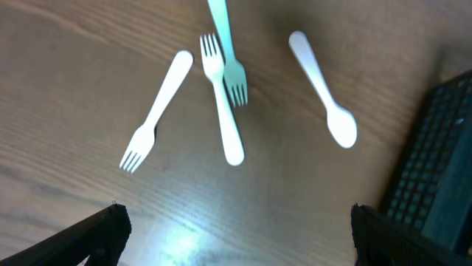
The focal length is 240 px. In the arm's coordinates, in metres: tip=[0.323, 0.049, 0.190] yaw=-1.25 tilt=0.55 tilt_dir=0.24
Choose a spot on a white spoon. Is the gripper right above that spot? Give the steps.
White spoon: pixel (341, 121)
Going straight down, the gripper lands at: (228, 175)
Offset right in the picture ≈ 0.141 m
Offset up in the picture ≈ 0.068 m
Picture right, in the arm's axes = (cos(yaw), sin(yaw)) = (cos(-1.25), sin(-1.25)) = (0.315, -0.949)
Picture up, in the arm's axes = (-sin(yaw), cos(yaw)) = (0.949, 0.315)
Move = offset right × picture right + offset up × picture up = 0.141 × (0.315, -0.949) + 0.068 × (0.949, 0.315) = (0.109, -0.112) m
New position = tip + move = (0.323, 0.049) + (0.109, -0.112) = (0.432, -0.063) m
Length of the move = √(0.109² + (-0.112)²) = 0.156 m
Lined up (within 0.02 m)? 0.156 ≥ 0.02, so no
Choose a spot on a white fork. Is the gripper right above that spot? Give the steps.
White fork: pixel (141, 142)
Going straight down, the gripper lands at: (228, 175)
Offset right in the picture ≈ -0.106 m
Offset up in the picture ≈ 0.038 m
Picture right, in the arm's axes = (cos(yaw), sin(yaw)) = (cos(-1.25), sin(-1.25)) = (0.315, -0.949)
Picture up, in the arm's axes = (-sin(yaw), cos(yaw)) = (0.949, 0.315)
Move = offset right × picture right + offset up × picture up = -0.106 × (0.315, -0.949) + 0.038 × (0.949, 0.315) = (0.003, 0.113) m
New position = tip + move = (0.323, 0.049) + (0.003, 0.113) = (0.326, 0.162) m
Length of the move = √(0.003² + 0.113²) = 0.113 m
Lined up (within 0.02 m)? 0.113 ≥ 0.02, so no
